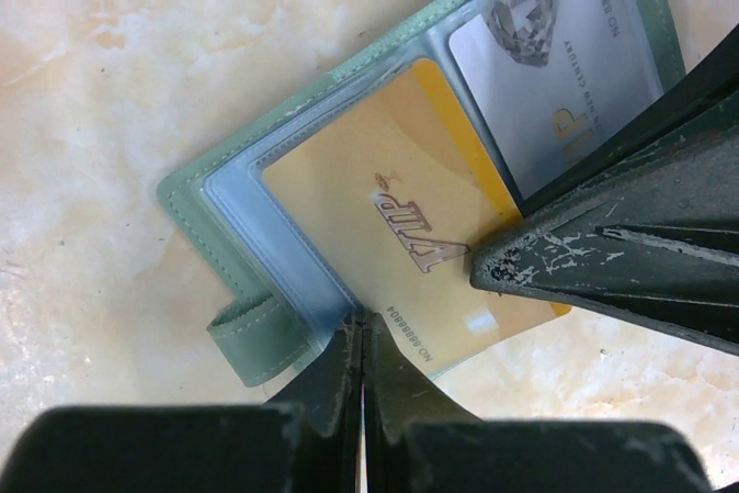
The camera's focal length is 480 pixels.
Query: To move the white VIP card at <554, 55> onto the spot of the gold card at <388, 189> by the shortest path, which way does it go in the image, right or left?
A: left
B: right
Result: A
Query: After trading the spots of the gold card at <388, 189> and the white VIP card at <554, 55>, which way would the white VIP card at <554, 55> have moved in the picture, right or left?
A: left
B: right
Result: A
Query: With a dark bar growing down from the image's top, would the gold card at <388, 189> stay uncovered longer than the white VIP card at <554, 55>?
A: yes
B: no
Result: A
